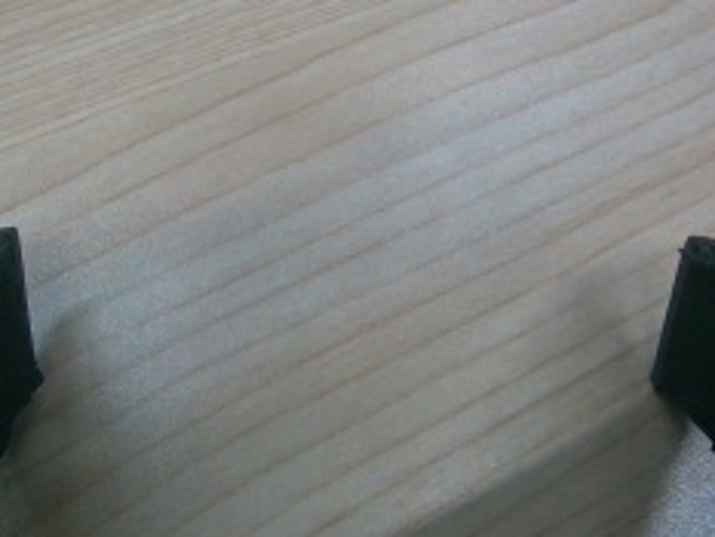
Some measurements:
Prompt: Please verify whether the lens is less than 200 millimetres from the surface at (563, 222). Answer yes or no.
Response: Yes.

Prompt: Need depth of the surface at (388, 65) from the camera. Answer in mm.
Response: 123 millimetres or so.

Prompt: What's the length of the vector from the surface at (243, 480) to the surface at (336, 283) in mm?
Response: It comes to 32 millimetres.

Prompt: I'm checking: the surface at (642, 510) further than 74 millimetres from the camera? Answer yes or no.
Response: Yes.

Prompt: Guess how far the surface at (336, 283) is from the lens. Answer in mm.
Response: About 105 millimetres from the camera.

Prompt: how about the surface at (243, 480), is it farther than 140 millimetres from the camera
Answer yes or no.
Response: No.

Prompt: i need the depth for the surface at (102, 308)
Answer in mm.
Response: 100 millimetres.

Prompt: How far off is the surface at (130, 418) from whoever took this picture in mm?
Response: Somewhere near 94 millimetres.

